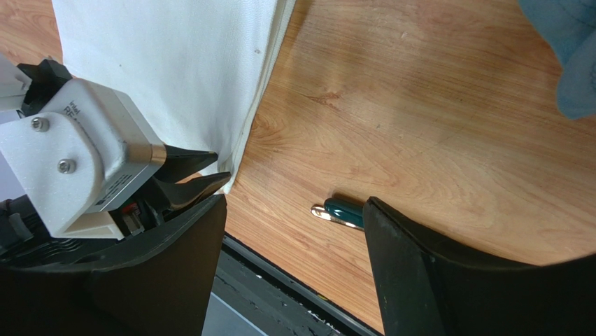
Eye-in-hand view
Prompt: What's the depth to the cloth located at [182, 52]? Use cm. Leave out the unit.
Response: 25

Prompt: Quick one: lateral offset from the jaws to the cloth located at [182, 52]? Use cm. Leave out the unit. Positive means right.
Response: -9

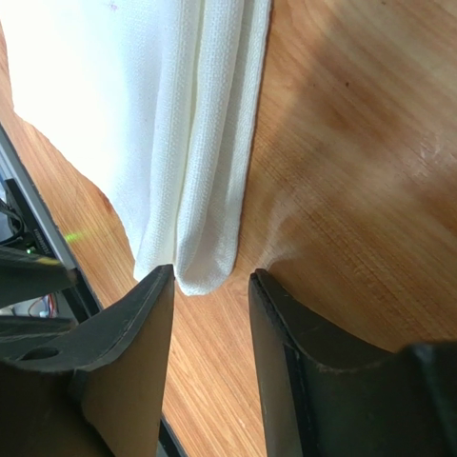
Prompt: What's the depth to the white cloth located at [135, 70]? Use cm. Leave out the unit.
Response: 17

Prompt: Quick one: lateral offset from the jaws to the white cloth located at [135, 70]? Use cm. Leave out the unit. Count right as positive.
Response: -3

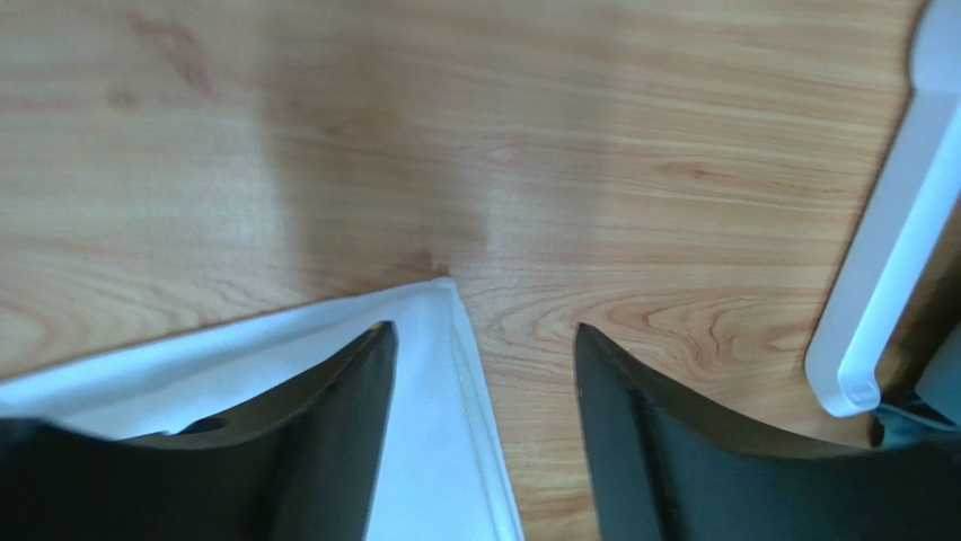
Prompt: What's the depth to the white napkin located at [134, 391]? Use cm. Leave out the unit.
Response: 17

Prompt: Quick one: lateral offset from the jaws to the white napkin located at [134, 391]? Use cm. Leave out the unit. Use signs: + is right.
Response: -12

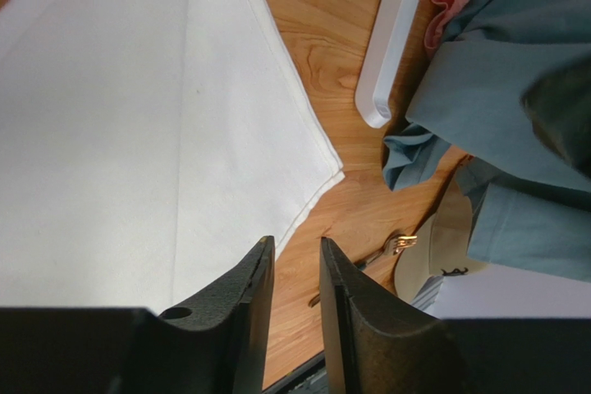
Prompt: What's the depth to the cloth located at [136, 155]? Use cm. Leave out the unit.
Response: 20

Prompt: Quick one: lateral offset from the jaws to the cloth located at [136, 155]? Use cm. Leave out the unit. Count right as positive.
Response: -9

